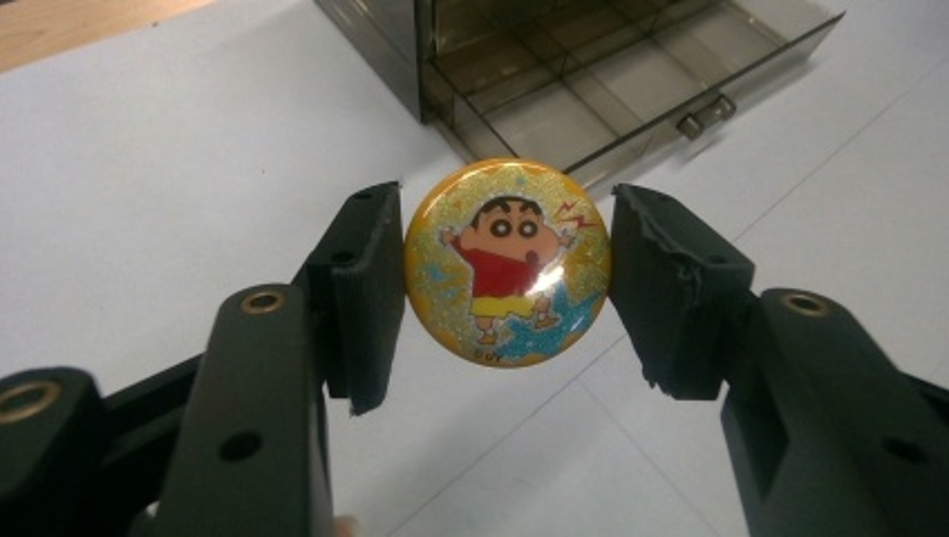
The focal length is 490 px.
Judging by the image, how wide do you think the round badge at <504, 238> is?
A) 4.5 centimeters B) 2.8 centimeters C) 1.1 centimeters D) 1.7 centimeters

A

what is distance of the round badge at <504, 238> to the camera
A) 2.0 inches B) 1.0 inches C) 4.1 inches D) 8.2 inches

C

